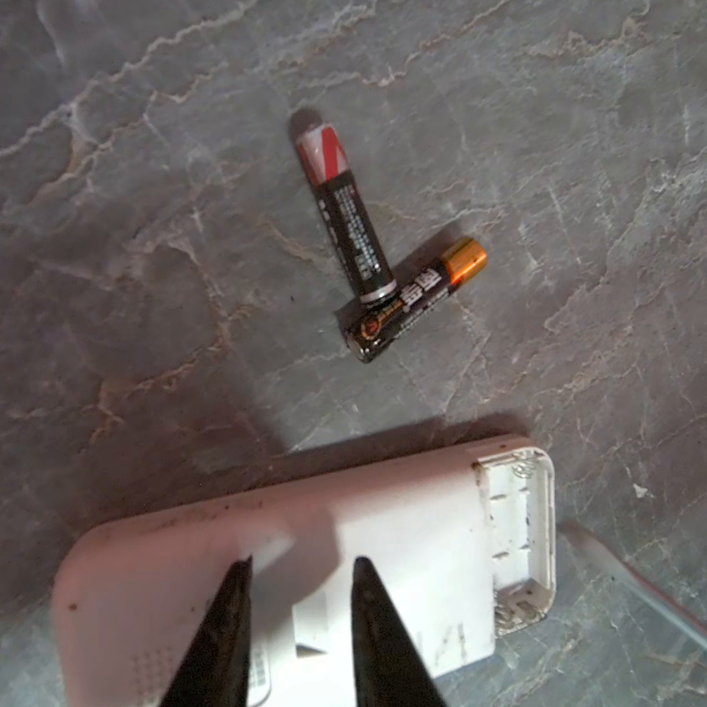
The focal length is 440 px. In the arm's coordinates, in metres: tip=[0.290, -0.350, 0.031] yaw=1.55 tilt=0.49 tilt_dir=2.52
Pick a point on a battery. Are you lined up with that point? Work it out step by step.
Battery: pixel (385, 322)
Where the gripper would land: (287, 569)
Offset right in the image ~ 0.028 m
Offset up in the image ~ 0.053 m
Image right, in the arm's axes = (cos(yaw), sin(yaw)) = (cos(1.55), sin(1.55)) = (0.021, 1.000)
Image up, in the arm's axes = (-sin(yaw), cos(yaw)) = (-1.000, 0.021)
Move = offset right * image right + offset up * image up = 0.028 * (0.021, 1.000) + 0.053 * (-1.000, 0.021) = (-0.052, 0.029) m
New position = tip + move = (0.290, -0.350) + (-0.052, 0.029) = (0.238, -0.321) m
Length of the move = sqrt((-0.052)**2 + 0.029**2) = 0.060 m
Lined up (within 0.02 m)? 0.060 >= 0.02, so no
